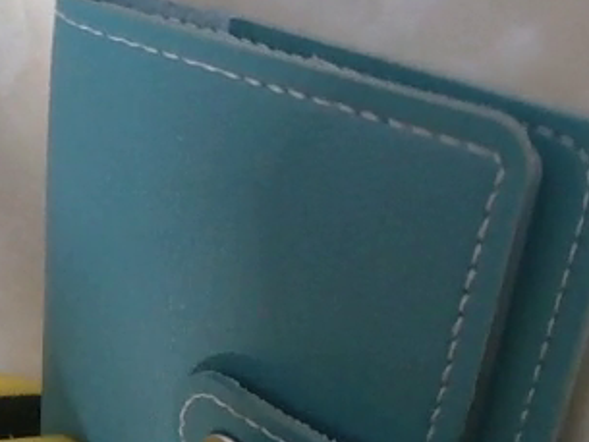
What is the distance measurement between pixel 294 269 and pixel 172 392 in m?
0.031

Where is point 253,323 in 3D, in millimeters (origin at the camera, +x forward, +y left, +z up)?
(96, 5, -13)

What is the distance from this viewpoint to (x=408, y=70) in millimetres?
92

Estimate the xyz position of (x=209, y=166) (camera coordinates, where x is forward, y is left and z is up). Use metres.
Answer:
(0.096, 0.010, 0.007)

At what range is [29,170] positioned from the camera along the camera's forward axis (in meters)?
0.146

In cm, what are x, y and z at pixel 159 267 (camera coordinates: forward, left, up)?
(10.6, 1.8, -0.6)

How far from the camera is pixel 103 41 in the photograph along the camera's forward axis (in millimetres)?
104

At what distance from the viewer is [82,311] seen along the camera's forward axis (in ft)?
0.392

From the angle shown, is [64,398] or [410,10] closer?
[410,10]

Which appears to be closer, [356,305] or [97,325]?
[356,305]

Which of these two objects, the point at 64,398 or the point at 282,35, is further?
the point at 64,398

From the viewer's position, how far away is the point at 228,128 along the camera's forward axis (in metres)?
0.093

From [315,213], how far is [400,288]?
13 millimetres

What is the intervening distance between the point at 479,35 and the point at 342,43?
1.9 centimetres

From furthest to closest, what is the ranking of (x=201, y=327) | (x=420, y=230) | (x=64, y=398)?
(x=64, y=398), (x=201, y=327), (x=420, y=230)

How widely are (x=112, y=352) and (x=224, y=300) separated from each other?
0.027m

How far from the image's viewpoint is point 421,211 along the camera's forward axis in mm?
79

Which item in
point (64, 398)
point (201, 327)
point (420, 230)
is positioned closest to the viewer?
point (420, 230)

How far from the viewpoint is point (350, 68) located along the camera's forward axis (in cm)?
9.8

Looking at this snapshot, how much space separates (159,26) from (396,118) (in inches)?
1.39

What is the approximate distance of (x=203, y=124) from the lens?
3.76 inches

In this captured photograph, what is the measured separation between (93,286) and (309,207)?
0.044m

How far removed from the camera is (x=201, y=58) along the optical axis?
9.4cm
